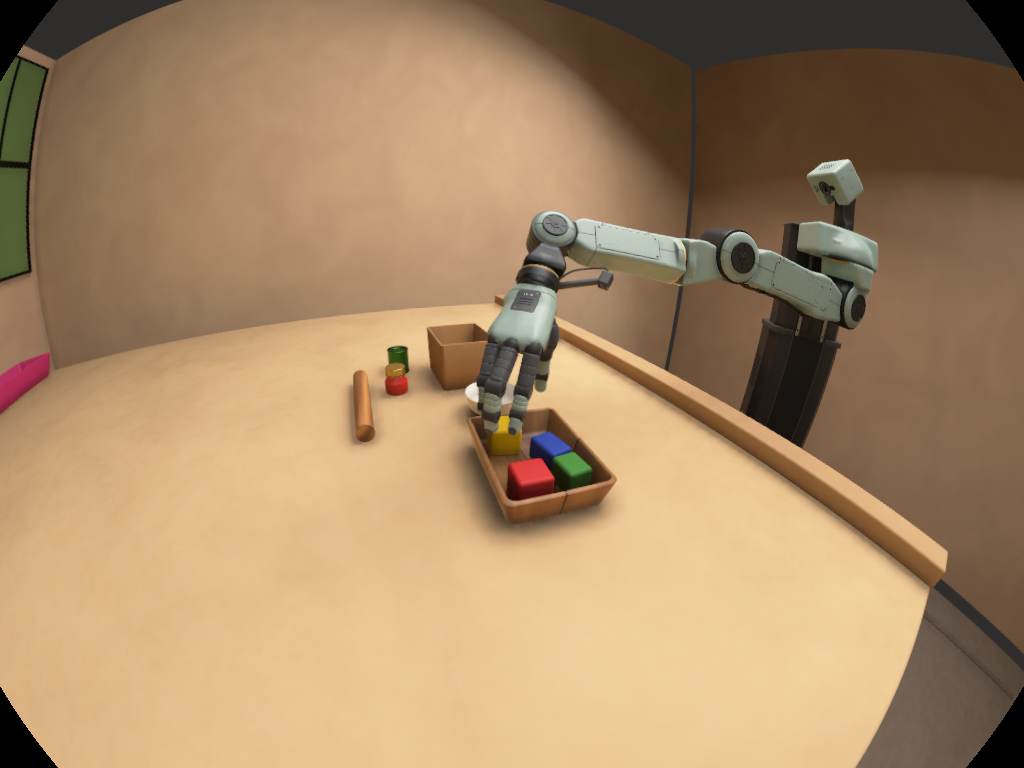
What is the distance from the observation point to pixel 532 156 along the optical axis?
188.9 centimetres

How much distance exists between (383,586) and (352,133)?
2035 millimetres

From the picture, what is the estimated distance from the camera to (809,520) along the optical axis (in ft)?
1.329

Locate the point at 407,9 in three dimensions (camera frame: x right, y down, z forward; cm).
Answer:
(-60.0, -214.8, 117.9)

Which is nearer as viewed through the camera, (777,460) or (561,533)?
(561,533)

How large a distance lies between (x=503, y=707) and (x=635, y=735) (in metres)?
0.119

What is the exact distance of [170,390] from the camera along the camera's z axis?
0.688m

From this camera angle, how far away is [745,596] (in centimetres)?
30.9

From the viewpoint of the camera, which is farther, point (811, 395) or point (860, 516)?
point (811, 395)

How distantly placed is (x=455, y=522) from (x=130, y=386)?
1.194 meters

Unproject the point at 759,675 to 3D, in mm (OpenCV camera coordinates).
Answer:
(249, 293, 212)

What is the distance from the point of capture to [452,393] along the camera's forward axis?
2.555ft

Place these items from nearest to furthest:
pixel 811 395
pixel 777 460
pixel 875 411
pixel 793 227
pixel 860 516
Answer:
pixel 860 516 < pixel 777 460 < pixel 793 227 < pixel 811 395 < pixel 875 411

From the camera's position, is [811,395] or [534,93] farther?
[534,93]

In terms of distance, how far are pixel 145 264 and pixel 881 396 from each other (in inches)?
171.96

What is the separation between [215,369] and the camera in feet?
2.742

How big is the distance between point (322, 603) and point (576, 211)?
7.858 feet

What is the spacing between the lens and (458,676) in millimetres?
245

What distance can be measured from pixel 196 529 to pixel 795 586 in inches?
31.73

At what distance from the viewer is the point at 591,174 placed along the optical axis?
2081 mm

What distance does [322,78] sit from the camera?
4.013 feet

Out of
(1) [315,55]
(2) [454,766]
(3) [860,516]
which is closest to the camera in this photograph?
(2) [454,766]

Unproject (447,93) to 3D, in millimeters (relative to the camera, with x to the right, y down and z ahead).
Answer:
(-364, -1638, 1534)
